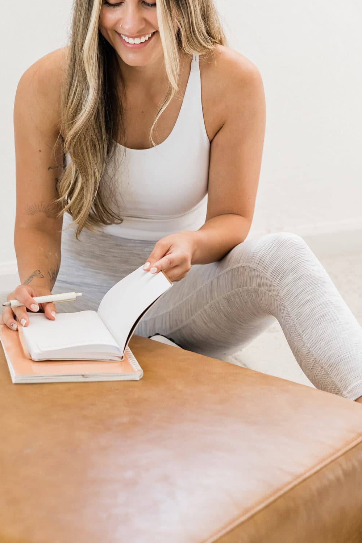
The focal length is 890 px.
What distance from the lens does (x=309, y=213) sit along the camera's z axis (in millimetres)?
2812

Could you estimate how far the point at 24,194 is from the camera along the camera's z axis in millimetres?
1710

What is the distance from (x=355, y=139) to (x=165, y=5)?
1414 mm

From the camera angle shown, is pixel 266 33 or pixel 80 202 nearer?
pixel 80 202

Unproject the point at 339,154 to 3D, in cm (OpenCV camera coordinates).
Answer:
(50, -37, 279)

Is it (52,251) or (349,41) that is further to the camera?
(349,41)

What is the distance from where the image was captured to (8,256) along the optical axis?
2453 millimetres

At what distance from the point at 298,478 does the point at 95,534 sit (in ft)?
0.92

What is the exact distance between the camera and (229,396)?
130 centimetres

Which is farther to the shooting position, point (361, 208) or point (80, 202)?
point (361, 208)

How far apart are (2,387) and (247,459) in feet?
1.26

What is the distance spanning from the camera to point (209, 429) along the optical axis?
120 cm

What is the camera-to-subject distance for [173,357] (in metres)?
1.43

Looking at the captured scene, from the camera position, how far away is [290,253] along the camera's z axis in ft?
4.99

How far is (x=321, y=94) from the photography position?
2691 millimetres

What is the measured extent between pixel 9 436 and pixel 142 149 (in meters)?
0.71

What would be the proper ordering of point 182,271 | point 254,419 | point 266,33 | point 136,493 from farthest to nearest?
point 266,33, point 182,271, point 254,419, point 136,493

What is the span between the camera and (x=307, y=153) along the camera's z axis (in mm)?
2740

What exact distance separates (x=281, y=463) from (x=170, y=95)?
0.78 meters

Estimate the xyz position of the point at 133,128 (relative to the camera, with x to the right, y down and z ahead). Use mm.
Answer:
(-90, -272, 1695)

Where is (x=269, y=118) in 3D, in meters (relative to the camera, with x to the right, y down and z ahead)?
(0.26, -0.46, 2.65)

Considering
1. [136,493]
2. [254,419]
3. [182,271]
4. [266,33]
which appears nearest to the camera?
[136,493]

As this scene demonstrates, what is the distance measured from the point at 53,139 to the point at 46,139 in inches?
0.5
